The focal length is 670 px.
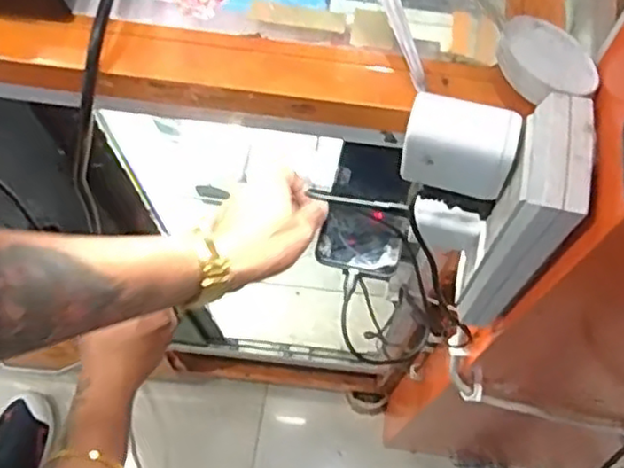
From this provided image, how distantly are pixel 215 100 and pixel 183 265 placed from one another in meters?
0.132

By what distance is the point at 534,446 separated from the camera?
1.286 meters

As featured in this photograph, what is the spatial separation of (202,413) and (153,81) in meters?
1.090

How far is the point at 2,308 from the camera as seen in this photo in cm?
38.1

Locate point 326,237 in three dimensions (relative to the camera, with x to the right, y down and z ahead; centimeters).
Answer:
(1.4, 0.3, 60.4)

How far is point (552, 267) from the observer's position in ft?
1.164

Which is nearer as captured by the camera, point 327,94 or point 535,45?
point 535,45

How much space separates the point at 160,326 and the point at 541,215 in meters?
0.389

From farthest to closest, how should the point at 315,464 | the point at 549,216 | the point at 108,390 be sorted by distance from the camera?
the point at 315,464 > the point at 108,390 > the point at 549,216

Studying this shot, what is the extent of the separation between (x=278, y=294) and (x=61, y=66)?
0.791 m

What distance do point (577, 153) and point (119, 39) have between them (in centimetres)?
25.3

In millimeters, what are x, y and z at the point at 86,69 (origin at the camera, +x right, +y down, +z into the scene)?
(-122, -90, 375)

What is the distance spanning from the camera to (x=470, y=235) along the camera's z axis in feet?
1.333

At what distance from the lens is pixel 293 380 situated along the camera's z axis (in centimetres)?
134.9

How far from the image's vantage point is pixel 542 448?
4.213ft

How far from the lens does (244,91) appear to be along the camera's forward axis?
0.371m

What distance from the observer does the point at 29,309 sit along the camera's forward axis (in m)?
0.391

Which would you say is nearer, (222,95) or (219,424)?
(222,95)

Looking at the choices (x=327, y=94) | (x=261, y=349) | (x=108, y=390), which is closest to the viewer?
(x=327, y=94)

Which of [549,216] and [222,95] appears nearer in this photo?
[549,216]

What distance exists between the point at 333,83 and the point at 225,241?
174mm

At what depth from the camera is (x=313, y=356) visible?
1.092 meters

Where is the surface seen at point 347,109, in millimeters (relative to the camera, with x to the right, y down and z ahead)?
(20, -69, 368)
